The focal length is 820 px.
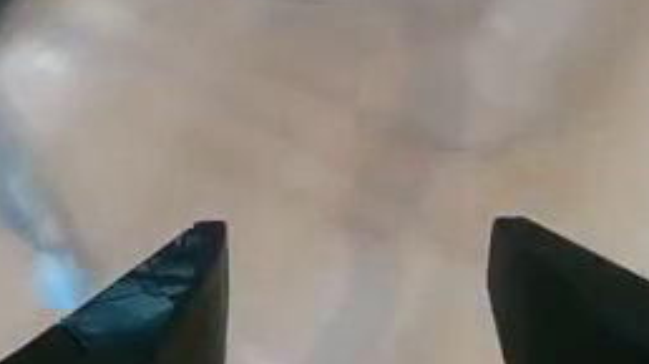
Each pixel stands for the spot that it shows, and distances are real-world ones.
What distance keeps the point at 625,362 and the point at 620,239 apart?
0.181m

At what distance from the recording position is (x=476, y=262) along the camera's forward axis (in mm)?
253

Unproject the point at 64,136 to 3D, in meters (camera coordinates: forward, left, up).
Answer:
(0.317, 0.103, 0.018)

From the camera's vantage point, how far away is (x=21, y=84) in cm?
33.5

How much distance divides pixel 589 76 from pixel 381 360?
11.4 centimetres

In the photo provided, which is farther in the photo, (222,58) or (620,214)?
(222,58)

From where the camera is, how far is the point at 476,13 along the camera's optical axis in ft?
0.956

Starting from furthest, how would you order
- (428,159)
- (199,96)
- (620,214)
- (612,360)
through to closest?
(199,96)
(428,159)
(620,214)
(612,360)

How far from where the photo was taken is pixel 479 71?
0.923 ft

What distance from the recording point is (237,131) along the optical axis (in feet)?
0.974

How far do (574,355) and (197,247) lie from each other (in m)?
0.043

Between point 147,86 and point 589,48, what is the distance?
165 millimetres

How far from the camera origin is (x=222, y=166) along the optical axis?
0.958 ft

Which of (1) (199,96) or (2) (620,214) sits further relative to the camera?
(1) (199,96)

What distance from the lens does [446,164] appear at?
0.270 metres

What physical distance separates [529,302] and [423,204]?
171 millimetres

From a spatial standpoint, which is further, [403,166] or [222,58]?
[222,58]

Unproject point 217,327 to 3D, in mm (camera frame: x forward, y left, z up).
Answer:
(95, 13, -17)

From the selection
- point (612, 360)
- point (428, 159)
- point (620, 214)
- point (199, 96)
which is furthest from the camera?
point (199, 96)

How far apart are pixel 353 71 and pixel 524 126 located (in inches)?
2.54

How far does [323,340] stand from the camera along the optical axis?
25.6cm

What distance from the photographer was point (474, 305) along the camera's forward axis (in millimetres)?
249

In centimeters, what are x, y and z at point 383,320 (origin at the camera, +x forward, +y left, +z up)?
(25.4, -1.8, -4.2)
